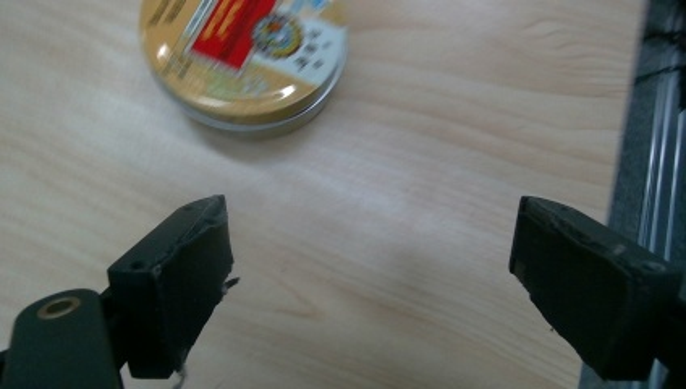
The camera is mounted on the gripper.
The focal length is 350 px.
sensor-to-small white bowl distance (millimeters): No small white bowl in this image.
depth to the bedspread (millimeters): Not in this picture.
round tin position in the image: (243, 62)
